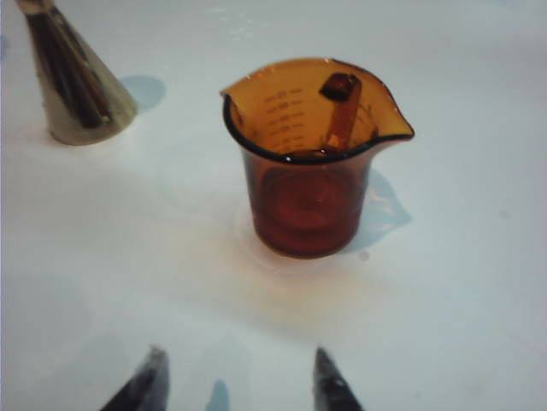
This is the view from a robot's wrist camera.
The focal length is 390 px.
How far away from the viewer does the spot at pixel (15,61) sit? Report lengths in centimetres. 28.8 cm
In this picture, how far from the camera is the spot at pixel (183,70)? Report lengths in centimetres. 26.7 cm
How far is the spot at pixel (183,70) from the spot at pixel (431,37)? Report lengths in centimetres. 17.6 cm
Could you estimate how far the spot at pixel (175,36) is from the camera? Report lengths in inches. 11.8 in
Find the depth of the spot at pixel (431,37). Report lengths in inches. 10.9 in
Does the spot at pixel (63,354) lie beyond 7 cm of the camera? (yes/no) yes
